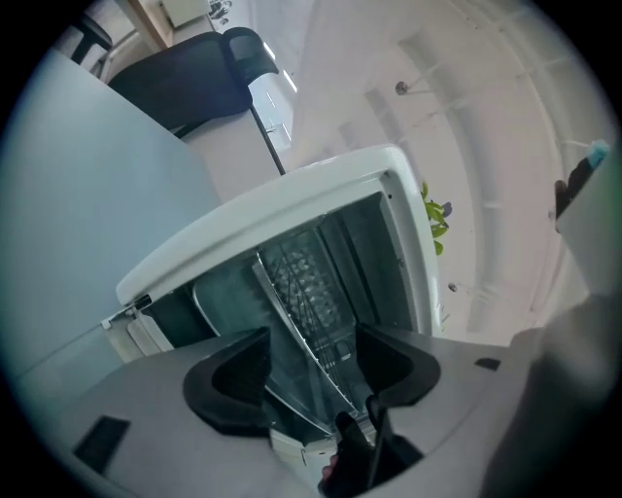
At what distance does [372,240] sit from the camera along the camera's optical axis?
122 millimetres

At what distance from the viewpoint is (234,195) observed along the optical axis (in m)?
0.457

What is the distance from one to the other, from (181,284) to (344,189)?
0.420 ft

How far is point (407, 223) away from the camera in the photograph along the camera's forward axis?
0.291ft

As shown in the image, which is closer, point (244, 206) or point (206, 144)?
point (244, 206)

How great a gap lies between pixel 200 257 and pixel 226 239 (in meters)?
0.021

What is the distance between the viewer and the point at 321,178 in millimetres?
74

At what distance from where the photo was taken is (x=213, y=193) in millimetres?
407

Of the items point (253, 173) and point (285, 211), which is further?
point (253, 173)

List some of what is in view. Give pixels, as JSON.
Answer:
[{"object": "wire rack", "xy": [296, 292]}, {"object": "baking tray", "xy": [219, 297]}]

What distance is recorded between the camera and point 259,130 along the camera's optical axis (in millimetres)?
427

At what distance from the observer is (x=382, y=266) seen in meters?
0.127

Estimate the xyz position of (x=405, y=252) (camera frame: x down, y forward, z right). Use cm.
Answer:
(0.0, 9.6, 6.6)

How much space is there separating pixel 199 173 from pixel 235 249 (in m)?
0.473

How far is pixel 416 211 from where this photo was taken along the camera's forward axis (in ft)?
0.282

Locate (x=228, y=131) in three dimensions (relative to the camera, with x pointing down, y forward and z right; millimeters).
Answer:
(-440, 402, -308)

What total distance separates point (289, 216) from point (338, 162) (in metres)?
0.041

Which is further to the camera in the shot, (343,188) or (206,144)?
(206,144)
